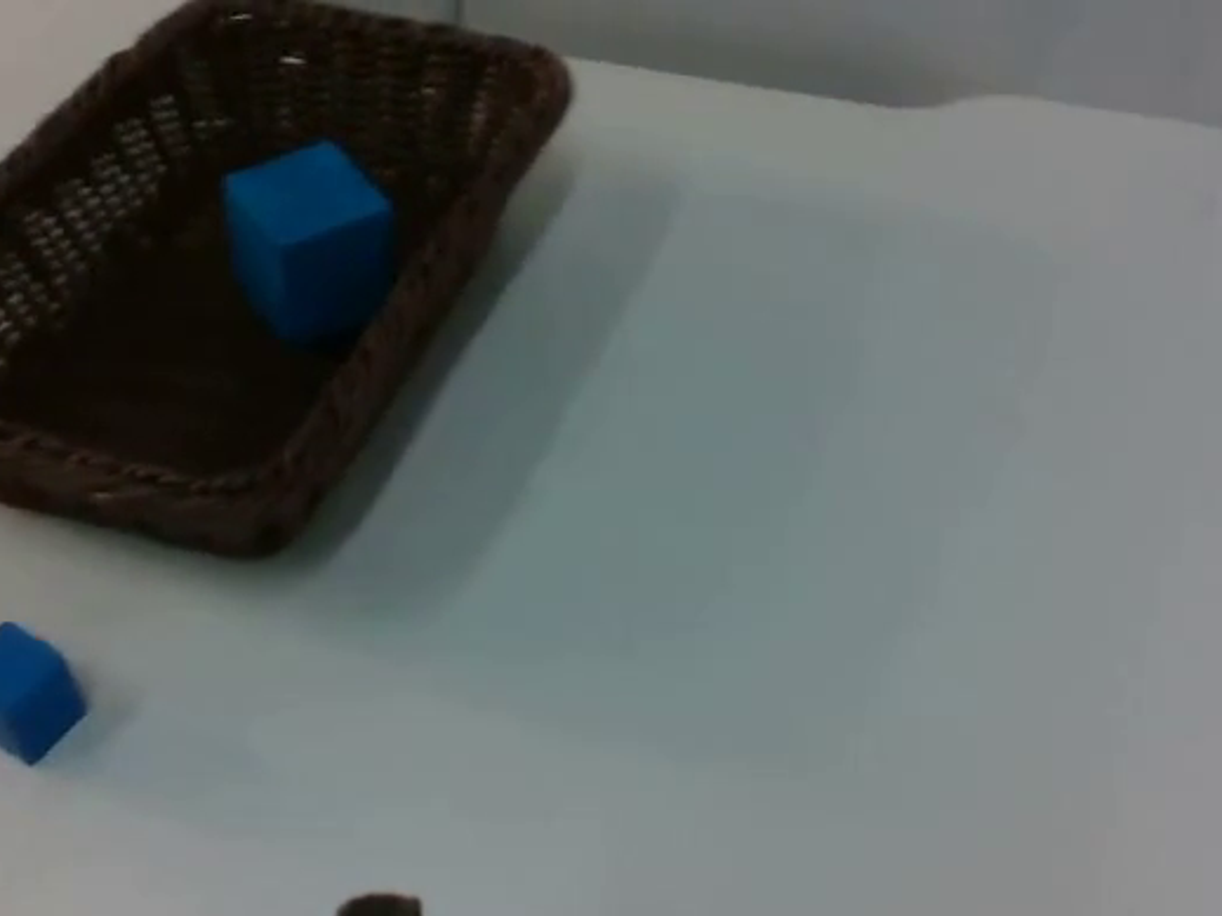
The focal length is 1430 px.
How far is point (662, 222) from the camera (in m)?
0.652
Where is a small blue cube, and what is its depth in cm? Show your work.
Location: (307, 217)
Endpoints: (285, 156), (344, 333)
Span in pixels = sqrt((344 - 285)**2 + (333 - 156)**2) = 187 px
Actual span ~ 7.1 cm
Distance from the camera = focal length * actual span / span in pixels = 1430 * 7.1 / 187 = 54.3 cm
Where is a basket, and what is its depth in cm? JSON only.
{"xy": [67, 342], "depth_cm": 59.0}
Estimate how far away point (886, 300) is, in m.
0.612
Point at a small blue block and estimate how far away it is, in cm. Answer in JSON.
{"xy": [20, 695], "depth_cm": 45.3}
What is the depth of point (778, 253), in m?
0.634
